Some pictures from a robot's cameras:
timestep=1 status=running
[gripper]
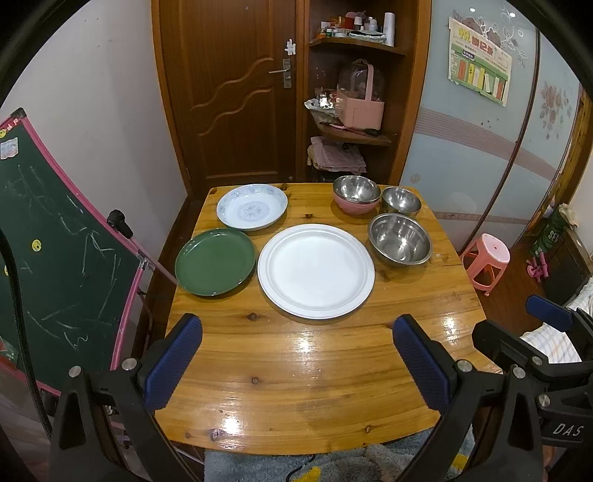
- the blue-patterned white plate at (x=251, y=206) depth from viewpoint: 56.0cm
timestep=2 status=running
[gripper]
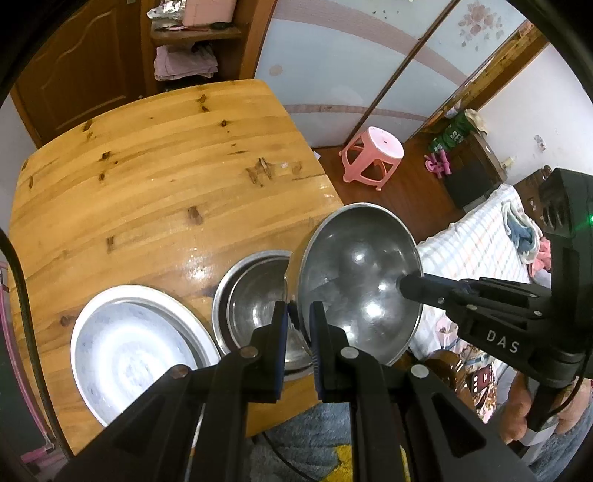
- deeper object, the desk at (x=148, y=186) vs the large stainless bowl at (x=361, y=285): the desk
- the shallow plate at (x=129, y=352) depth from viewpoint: 20.0cm
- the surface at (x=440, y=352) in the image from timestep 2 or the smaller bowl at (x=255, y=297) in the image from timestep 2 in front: the smaller bowl at (x=255, y=297) in the image from timestep 2
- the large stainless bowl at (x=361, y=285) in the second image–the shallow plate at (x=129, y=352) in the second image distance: 26.7cm
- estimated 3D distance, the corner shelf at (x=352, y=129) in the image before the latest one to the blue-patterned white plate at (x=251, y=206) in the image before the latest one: 61.6cm
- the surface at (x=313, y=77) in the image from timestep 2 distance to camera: 71.9cm
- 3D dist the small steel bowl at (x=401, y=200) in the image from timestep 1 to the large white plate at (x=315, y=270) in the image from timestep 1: 30.1cm
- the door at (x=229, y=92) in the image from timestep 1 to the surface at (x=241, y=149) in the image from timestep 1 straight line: 40.5cm
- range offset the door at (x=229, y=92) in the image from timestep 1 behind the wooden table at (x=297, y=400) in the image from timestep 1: 79.2cm
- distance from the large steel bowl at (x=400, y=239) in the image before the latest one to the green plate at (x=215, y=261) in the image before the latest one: 40.4cm
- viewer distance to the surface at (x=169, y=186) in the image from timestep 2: 29.1cm
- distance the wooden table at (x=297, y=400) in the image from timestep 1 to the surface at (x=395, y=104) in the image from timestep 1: 96.9cm
